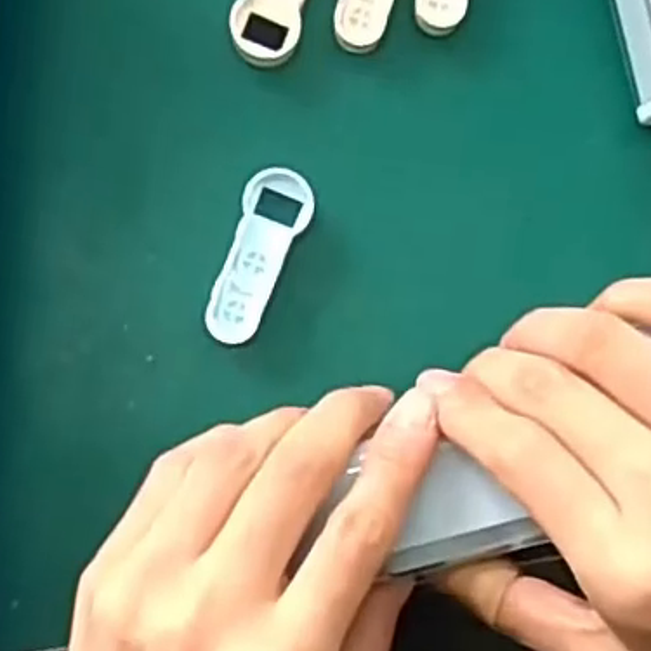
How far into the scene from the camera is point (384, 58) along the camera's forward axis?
299mm

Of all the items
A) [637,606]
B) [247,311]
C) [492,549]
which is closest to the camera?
[637,606]

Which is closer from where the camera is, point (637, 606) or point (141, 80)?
point (637, 606)

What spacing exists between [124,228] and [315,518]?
10.4 centimetres

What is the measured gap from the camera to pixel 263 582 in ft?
0.725

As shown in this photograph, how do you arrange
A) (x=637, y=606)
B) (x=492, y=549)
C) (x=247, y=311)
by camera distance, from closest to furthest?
(x=637, y=606), (x=492, y=549), (x=247, y=311)

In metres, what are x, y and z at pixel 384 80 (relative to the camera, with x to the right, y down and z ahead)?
(0.018, -0.071, 0.299)

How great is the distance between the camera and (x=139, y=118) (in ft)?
0.949

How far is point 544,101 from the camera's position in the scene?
29.9 cm

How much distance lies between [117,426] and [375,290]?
8.4 cm

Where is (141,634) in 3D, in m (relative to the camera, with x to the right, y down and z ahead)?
(-0.040, 0.068, 0.217)

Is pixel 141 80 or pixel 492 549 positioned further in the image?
pixel 141 80

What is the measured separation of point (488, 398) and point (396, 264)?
0.067 meters

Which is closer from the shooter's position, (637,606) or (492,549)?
(637,606)

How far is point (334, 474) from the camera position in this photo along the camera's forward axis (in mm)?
245

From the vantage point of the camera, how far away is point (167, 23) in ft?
0.963

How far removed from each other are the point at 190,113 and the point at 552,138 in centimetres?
10.6

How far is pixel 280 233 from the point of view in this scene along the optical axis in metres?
0.290

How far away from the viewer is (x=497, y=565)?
26.0 centimetres

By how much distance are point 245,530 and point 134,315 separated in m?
0.086

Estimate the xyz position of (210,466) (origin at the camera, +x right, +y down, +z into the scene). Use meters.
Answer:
(-0.028, 0.034, 0.244)

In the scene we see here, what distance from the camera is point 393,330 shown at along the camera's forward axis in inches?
11.70
